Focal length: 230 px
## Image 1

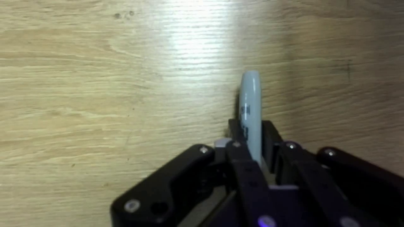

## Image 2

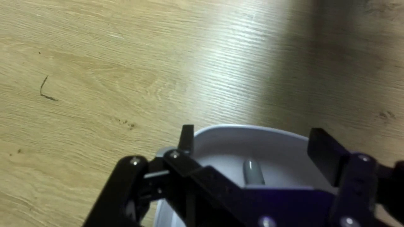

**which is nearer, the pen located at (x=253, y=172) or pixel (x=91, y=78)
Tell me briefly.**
The pen located at (x=253, y=172) is nearer.

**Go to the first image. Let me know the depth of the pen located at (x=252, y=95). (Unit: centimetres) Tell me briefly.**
Roughly 16.1cm.

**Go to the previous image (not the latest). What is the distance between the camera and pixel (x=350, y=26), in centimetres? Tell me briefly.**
Around 20.0cm.

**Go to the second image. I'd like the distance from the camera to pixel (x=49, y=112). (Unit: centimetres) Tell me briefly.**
Pixel (x=49, y=112) sits about 29.4cm away.

